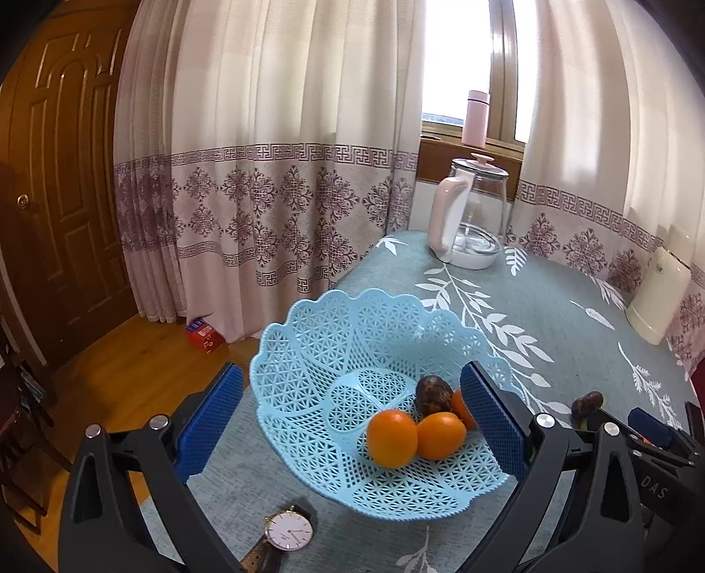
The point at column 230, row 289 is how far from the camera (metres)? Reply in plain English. Roughly 1.036 metres.
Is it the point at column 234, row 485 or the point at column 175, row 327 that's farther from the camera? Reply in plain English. It's the point at column 175, row 327.
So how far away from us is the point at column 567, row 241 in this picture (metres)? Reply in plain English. It's about 0.537 metres away.
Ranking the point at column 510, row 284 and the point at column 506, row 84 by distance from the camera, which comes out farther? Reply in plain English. The point at column 506, row 84 is further away.
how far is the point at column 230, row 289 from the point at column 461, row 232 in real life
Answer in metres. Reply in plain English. ~0.900 metres
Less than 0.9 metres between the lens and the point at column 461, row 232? Yes
